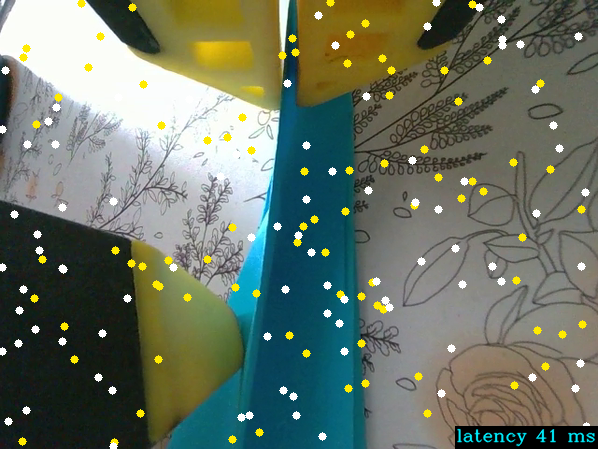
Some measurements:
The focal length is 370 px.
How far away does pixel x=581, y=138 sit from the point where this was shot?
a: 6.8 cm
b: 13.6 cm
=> a
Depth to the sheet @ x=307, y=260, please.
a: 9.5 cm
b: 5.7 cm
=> a
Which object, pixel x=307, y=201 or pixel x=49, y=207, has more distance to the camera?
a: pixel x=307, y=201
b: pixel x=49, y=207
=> b
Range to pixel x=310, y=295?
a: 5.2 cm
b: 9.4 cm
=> b
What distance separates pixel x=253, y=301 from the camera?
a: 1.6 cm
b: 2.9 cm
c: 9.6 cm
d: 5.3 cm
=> c
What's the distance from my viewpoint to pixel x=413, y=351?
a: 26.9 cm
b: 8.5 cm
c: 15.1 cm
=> b
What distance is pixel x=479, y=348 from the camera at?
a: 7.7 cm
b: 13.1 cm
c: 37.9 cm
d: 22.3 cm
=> a
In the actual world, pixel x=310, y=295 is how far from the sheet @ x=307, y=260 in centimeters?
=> 0.9 cm
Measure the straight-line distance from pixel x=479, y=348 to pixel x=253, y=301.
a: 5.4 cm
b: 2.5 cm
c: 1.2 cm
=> a
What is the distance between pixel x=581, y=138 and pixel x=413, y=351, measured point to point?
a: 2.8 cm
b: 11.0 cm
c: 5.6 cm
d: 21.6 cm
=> c
